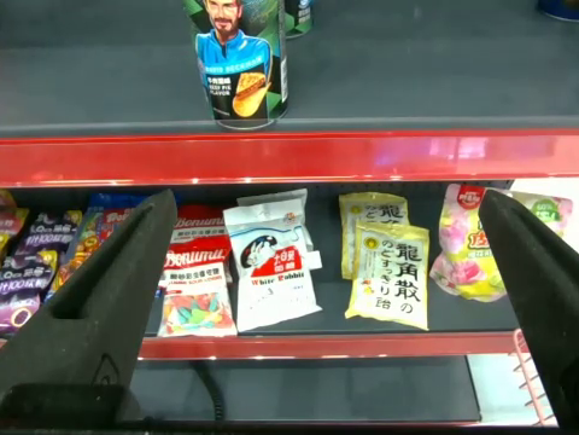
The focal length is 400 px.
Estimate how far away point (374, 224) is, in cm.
74.6
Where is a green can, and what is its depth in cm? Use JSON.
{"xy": [237, 24], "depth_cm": 24.6}
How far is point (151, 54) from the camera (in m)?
0.395
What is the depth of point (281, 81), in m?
0.296
